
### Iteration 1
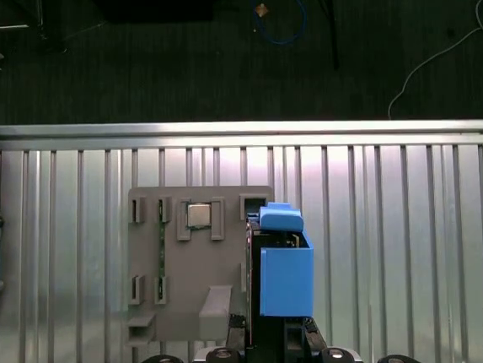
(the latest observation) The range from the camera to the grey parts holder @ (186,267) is 47.0 centimetres.
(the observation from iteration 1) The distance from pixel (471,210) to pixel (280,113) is 89.0 centimetres.

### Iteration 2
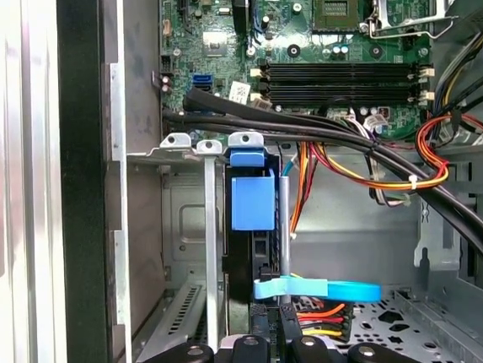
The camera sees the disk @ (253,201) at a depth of 16.4 centimetres.
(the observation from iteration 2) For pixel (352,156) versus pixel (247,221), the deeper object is pixel (352,156).
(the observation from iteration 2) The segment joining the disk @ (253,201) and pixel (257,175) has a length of 1.4 centimetres.
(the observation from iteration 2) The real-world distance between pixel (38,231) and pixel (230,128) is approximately 22.8 centimetres.
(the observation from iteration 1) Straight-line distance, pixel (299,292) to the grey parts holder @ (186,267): 37.2 centimetres.
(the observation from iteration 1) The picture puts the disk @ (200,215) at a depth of 46.5 centimetres.
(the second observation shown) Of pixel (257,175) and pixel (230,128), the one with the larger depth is pixel (230,128).
